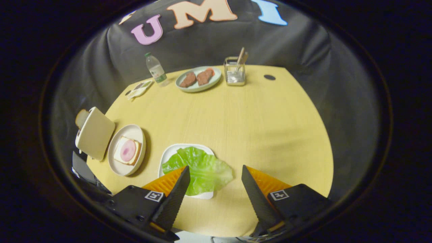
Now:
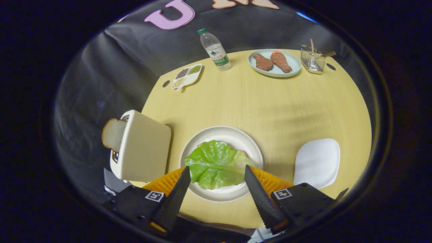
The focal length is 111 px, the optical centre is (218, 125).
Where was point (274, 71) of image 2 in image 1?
[192, 87]
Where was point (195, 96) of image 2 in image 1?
[135, 105]
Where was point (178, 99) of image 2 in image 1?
[128, 106]
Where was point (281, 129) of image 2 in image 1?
[167, 131]
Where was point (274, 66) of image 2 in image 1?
[196, 82]
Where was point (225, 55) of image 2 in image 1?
[162, 74]
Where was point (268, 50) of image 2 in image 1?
[203, 68]
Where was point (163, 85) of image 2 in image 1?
[126, 94]
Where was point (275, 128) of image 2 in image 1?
[163, 130]
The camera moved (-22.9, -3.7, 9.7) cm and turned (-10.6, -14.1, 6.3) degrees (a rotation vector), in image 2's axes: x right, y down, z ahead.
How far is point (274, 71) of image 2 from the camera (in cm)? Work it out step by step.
Match in image 1: (192, 87)
Lens distortion: too large to triangulate
Depth by eye ≈ 30.9 cm
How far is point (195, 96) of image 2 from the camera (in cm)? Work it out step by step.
Match in image 1: (135, 105)
Lens distortion: too large to triangulate
Depth by eye ≈ 39.6 cm
